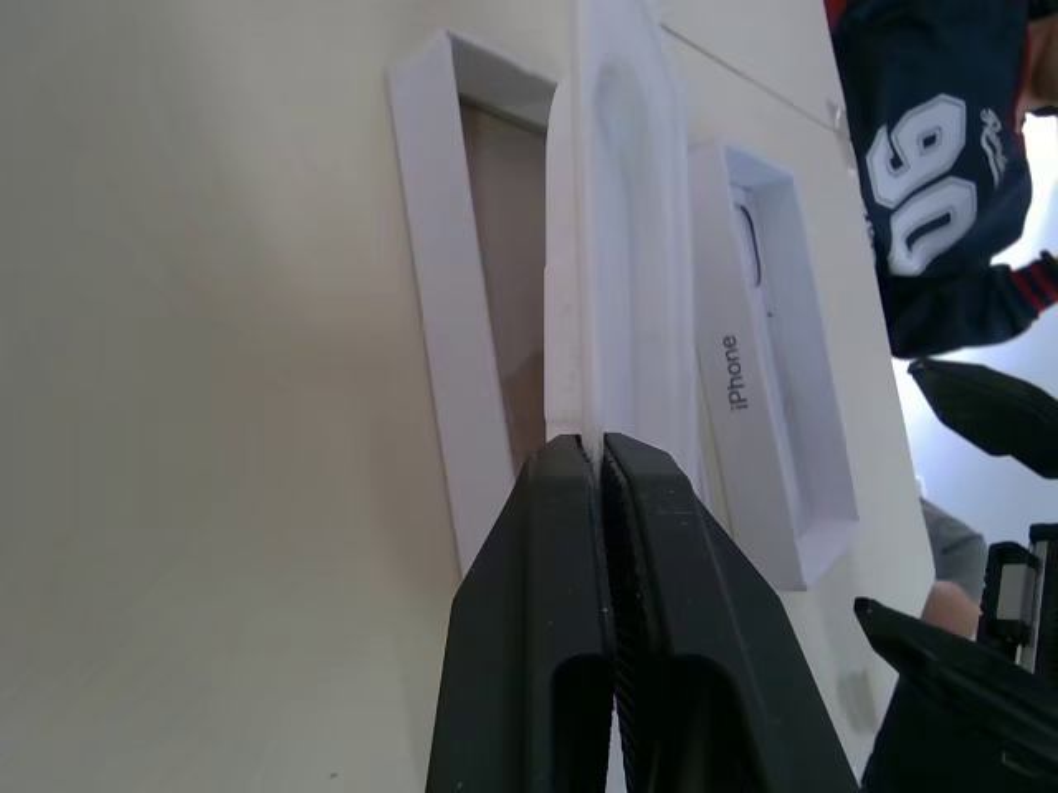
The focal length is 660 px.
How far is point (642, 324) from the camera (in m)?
0.149
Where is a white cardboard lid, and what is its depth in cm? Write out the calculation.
Pixel: (729, 377)
Opposite edges: (727, 146), (801, 591)
Size in pixels = sqrt((801 - 727)^2 + (591 - 146)^2) = 451 px
True size: about 19.3 cm
Depth = focal length * true size / size in pixels = 660 * 19.3 / 451 = 28.2 cm
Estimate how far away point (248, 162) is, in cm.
13.7
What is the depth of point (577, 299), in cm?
9.8
